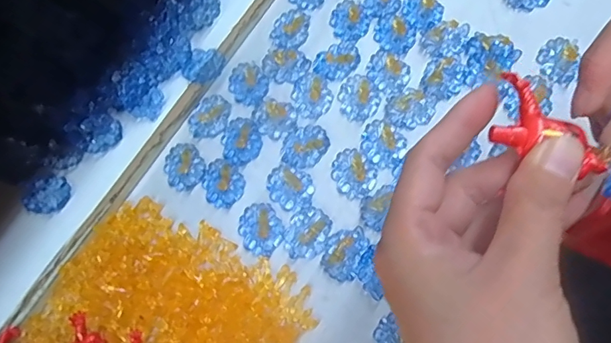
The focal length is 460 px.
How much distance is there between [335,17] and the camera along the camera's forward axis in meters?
0.382

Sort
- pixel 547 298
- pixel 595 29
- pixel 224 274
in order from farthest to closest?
1. pixel 595 29
2. pixel 224 274
3. pixel 547 298

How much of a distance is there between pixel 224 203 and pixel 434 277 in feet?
0.721

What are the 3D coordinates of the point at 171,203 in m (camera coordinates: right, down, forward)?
(-0.100, 0.024, 0.345)

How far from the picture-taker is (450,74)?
0.351 meters

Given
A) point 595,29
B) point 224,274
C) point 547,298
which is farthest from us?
point 595,29

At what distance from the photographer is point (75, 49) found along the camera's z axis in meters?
0.342

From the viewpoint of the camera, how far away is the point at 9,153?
33.0 centimetres

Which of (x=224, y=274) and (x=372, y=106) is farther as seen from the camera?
(x=372, y=106)

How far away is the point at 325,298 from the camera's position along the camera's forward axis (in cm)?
31.1

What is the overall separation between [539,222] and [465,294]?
0.112 feet

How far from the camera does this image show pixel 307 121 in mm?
355

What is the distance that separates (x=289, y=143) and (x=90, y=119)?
14.6 cm

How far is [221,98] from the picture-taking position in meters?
0.366

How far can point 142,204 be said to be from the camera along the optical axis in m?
0.345

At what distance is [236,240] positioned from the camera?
33.1 cm

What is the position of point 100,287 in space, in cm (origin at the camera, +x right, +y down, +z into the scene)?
(-14.0, 8.0, 31.6)

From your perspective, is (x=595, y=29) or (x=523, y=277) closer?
(x=523, y=277)

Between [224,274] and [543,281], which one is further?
[224,274]

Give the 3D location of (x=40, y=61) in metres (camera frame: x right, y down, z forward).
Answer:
(-0.193, -0.080, 0.336)

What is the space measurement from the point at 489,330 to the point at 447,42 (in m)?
0.279

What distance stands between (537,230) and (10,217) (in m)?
0.351
